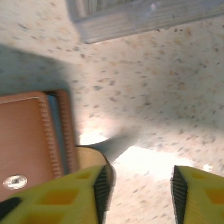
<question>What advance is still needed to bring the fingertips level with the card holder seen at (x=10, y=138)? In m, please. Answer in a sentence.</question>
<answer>The card holder seen at (x=10, y=138) is 0.030 metres ahead.</answer>
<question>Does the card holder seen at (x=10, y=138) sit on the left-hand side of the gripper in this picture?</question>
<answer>Yes</answer>
